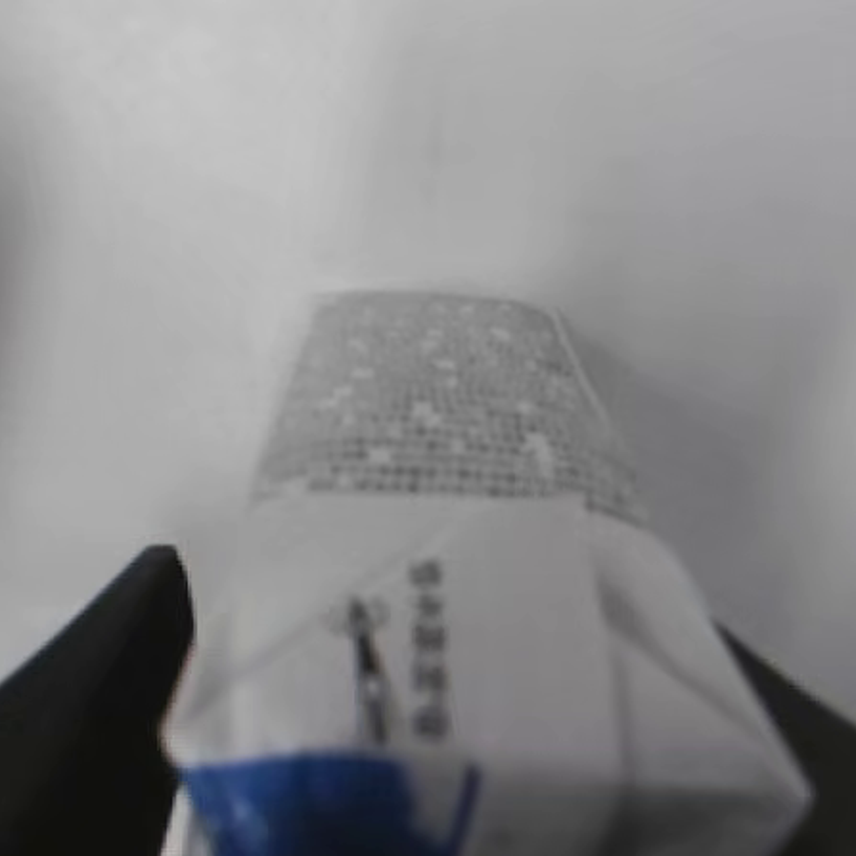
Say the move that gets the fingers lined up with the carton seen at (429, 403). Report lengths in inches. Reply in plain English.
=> Needs 0.1 inches right and 1.6 inches up to point at the carton seen at (429, 403).
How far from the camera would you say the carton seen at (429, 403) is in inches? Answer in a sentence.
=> The carton seen at (429, 403) sits about 3.3 inches away.
